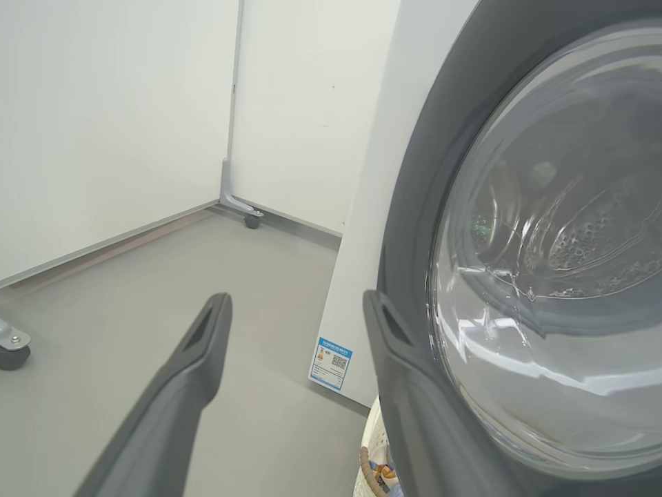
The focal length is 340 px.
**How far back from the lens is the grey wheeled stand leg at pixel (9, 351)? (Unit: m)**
0.563 meters

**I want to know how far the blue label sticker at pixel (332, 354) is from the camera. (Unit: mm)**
593 millimeters

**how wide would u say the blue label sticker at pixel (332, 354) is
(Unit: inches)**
2.4 inches

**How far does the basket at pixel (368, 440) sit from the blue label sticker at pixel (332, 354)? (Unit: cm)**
17.8 centimeters

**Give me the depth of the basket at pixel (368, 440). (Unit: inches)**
16.8 inches

